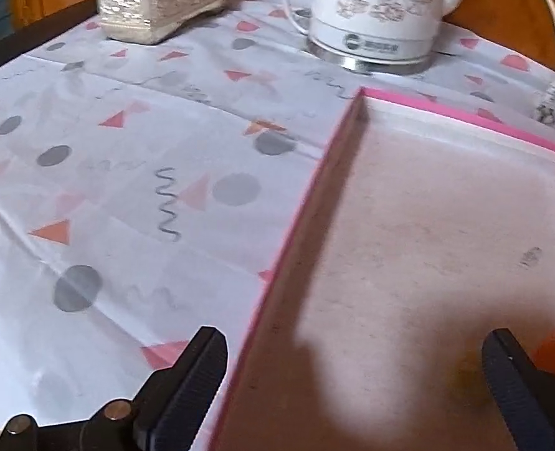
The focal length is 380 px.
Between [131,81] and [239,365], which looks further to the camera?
[131,81]

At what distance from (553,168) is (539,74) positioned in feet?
0.694

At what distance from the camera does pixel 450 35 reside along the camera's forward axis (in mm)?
418

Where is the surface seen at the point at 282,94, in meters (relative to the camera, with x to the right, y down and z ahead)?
(0.002, -0.115, 0.327)

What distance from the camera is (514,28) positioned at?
1.246 feet

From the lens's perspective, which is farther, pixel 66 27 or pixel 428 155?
pixel 66 27

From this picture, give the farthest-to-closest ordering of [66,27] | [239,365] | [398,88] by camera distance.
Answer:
[66,27]
[398,88]
[239,365]

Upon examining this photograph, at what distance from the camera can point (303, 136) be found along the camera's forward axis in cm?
28.5

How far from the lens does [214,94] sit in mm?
327

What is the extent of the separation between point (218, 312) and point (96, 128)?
0.213 meters

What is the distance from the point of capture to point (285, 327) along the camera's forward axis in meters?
0.174

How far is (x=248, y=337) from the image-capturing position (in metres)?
0.141

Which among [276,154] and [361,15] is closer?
[276,154]

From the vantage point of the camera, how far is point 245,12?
1.618ft

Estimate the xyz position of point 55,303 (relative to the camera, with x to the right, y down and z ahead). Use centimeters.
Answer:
(-12.2, 4.0, 17.9)

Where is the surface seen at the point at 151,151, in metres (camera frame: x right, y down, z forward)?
(-0.096, -0.054, 0.273)

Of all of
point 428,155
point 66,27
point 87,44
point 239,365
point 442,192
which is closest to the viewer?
point 239,365

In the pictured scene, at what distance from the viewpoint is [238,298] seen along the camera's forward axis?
0.620ft

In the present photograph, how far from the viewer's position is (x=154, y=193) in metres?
0.242

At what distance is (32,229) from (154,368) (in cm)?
13.4

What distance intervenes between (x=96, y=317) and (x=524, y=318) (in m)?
0.227

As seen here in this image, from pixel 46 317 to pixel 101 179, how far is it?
111 millimetres

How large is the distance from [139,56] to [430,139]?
33.5 centimetres
